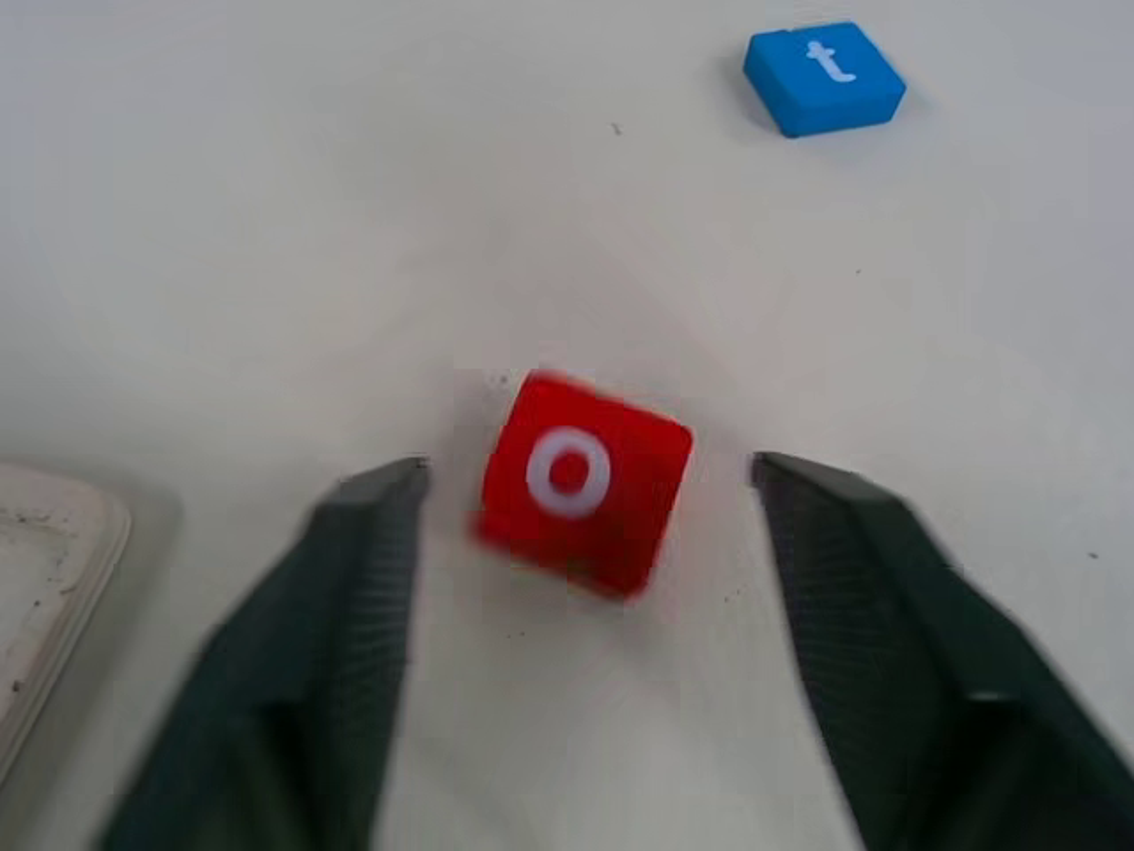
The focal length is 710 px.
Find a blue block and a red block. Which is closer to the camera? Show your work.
Blue block: pixel (821, 78), depth ≈ 17.8 cm
Red block: pixel (585, 470), depth ≈ 11.7 cm
Compare the depths: 11.7 < 17.8
Closer: red block
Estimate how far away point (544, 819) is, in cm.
10.8
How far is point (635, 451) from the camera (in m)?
0.119
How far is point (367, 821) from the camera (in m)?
0.075
